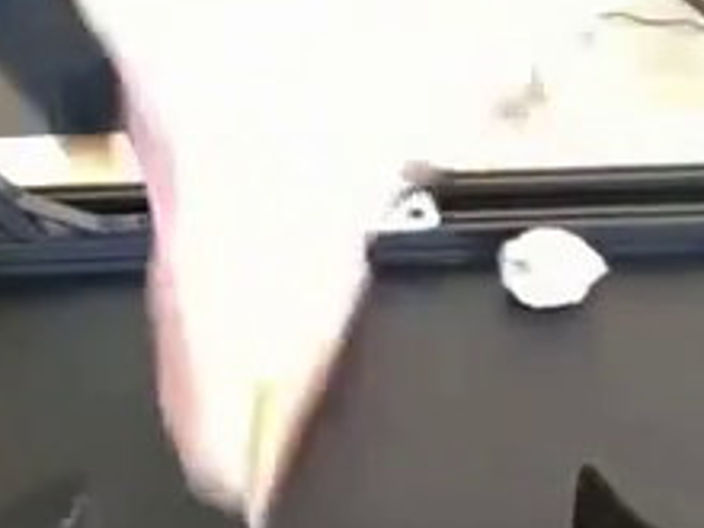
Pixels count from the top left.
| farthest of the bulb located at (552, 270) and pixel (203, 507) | bulb located at (552, 270) |
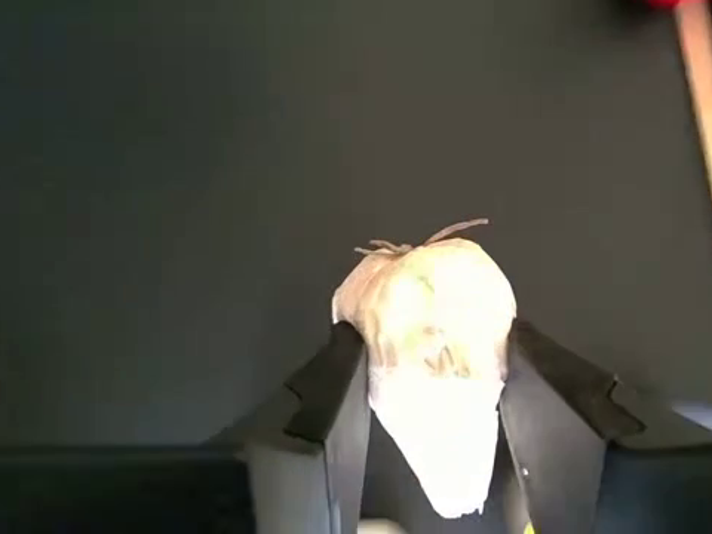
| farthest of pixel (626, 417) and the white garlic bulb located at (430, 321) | white garlic bulb located at (430, 321) |
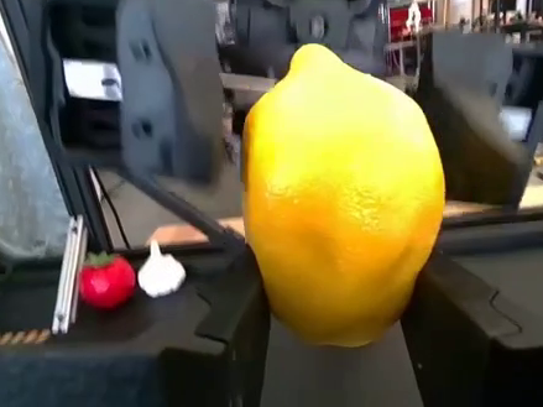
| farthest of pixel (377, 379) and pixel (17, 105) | pixel (17, 105) |
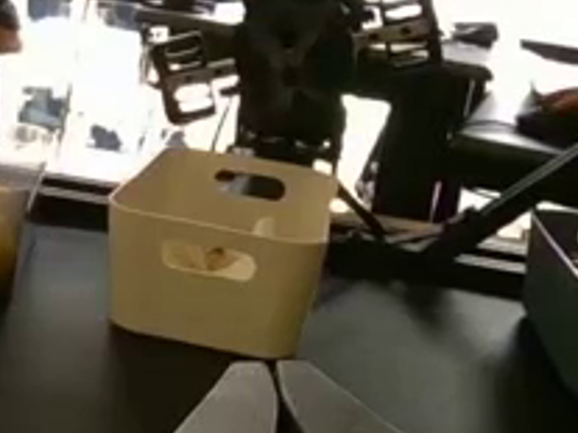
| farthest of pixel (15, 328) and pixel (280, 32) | pixel (280, 32) |
